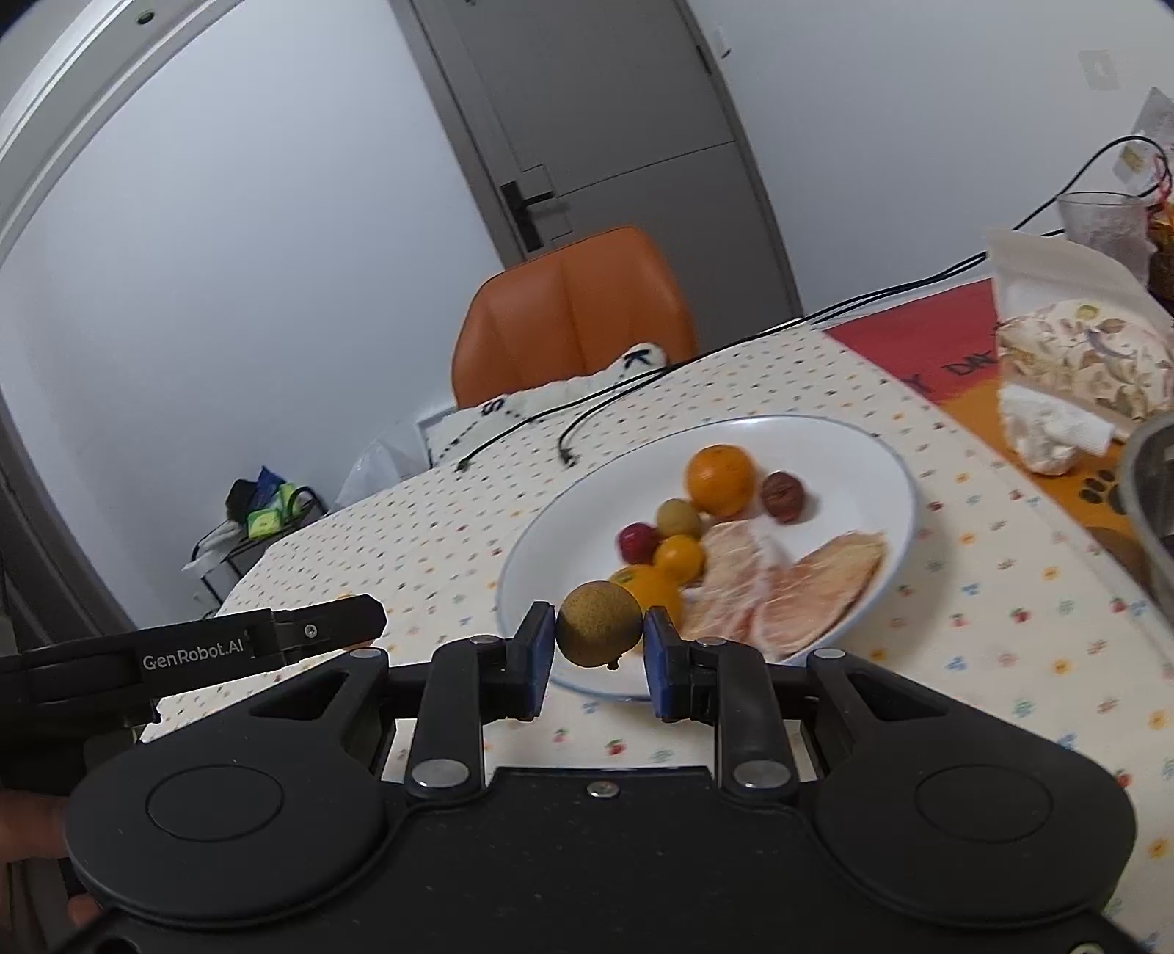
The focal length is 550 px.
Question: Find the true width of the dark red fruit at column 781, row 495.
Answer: Around 2.6 cm

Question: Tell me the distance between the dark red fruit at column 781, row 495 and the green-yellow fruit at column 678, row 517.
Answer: Around 5.6 cm

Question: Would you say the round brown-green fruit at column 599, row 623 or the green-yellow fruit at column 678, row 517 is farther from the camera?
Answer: The green-yellow fruit

